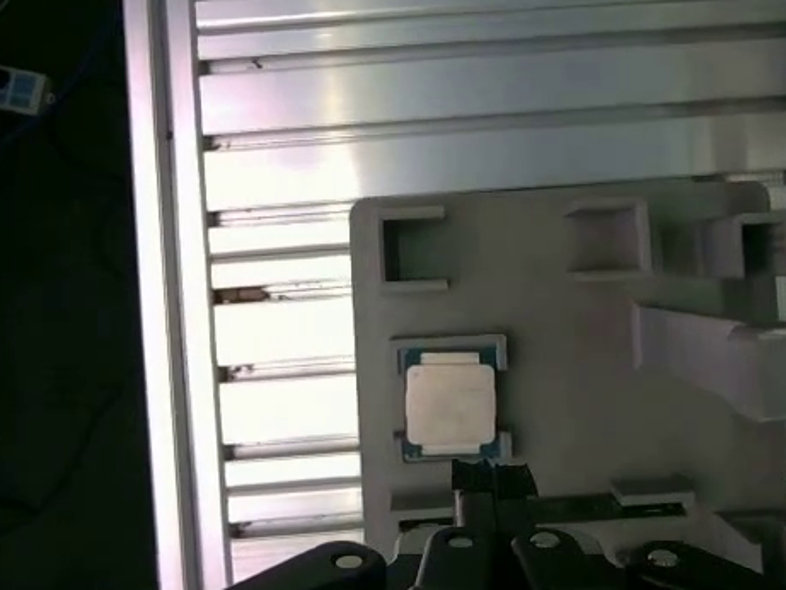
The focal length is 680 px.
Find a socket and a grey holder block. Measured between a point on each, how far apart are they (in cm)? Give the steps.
Socket: at (26, 94), depth ≈ 113.2 cm
Grey holder block: at (771, 372), depth ≈ 20.5 cm
Difference across the image ≈ 86.5 cm
Depth difference = 113.2 - 20.5 = 92.7 cm
Total distance = √(difference across the image² + depth difference²) = √(86.5² + 92.7²) = 126.8 cm
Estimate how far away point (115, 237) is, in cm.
114.2
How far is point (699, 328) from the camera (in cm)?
25.4
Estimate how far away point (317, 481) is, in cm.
34.3
